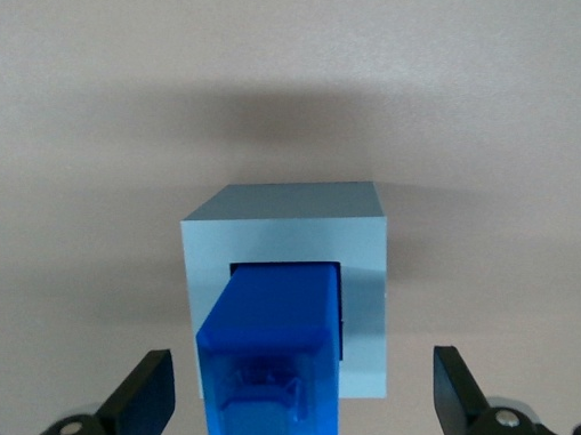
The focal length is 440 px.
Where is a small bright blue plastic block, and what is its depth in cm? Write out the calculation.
Location: (267, 340)
Edge pixels: (200, 362), (338, 359)
Size in the image = √((338 - 200)² + (362 - 359)²) = 138 px
Actual size ≈ 4.3 cm
Distance from the camera = focal length × actual size / size in the image = 440 × 4.3 / 138 = 13.7 cm
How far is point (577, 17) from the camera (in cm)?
24.8
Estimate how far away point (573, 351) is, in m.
0.285
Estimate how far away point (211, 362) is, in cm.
13.5
